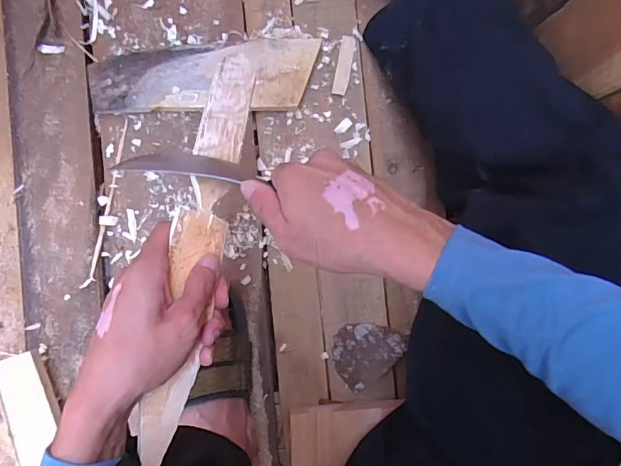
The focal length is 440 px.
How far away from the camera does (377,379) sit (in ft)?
1.842

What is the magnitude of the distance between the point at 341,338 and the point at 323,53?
1.227 ft

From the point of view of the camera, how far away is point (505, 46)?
1.564 ft

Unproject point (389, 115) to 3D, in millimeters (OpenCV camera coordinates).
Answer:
(107, -159, 600)

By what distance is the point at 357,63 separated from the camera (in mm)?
594

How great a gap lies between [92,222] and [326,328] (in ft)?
1.053

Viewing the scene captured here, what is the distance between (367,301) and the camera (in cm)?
58.0

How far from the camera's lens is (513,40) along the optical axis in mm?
485

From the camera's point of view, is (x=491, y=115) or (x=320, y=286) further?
(x=320, y=286)

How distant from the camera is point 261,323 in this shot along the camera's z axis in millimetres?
564

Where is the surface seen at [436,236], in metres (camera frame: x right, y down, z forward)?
(0.082, 0.002, 0.286)

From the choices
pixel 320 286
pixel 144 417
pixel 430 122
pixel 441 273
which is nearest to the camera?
pixel 441 273

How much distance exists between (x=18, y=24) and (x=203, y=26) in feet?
0.731

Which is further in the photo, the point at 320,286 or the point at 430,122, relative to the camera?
the point at 320,286

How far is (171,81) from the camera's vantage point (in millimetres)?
548

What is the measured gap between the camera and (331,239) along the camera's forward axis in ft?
0.972

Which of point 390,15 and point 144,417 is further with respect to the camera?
point 390,15

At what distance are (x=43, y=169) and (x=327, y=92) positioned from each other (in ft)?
1.206

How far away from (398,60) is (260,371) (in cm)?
42.3

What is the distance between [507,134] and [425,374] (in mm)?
255

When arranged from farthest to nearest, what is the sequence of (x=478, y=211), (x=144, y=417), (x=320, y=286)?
(x=320, y=286) > (x=478, y=211) > (x=144, y=417)

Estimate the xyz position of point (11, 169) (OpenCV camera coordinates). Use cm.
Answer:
(-36.5, -7.7, 54.2)

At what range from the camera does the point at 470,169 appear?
478 mm
